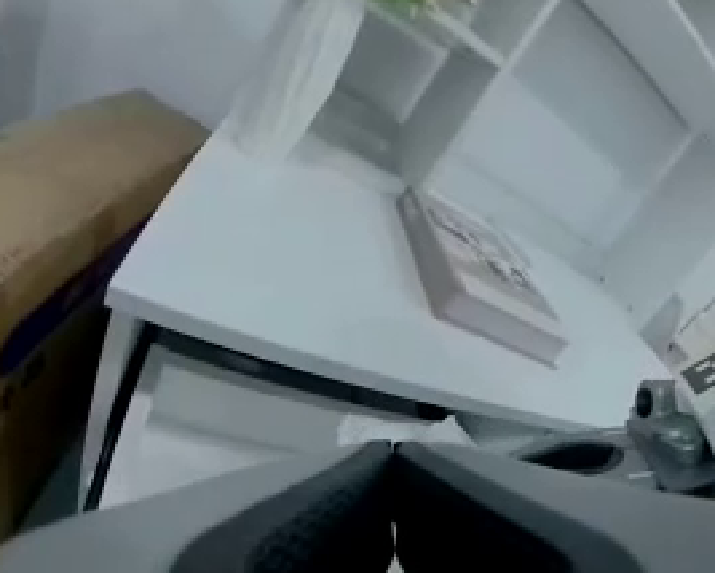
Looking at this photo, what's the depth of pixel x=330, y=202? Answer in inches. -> In camera coordinates, pixel x=330, y=202 has a depth of 17.8 inches.
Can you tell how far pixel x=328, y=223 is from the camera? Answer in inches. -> In this image, the depth of pixel x=328, y=223 is roughly 16.0 inches.
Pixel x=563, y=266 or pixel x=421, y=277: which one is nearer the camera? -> In this photo, of pixel x=563, y=266 and pixel x=421, y=277, the one closer to the camera is pixel x=421, y=277.
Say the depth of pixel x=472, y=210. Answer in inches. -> From where the picture was taken, pixel x=472, y=210 is about 36.2 inches away.
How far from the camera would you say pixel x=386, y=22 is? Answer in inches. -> The range from the camera to pixel x=386, y=22 is 25.7 inches.
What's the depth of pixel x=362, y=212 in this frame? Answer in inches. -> The distance between the lens and pixel x=362, y=212 is 19.1 inches.
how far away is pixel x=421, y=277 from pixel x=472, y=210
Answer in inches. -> Pixel x=472, y=210 and pixel x=421, y=277 are 22.1 inches apart.
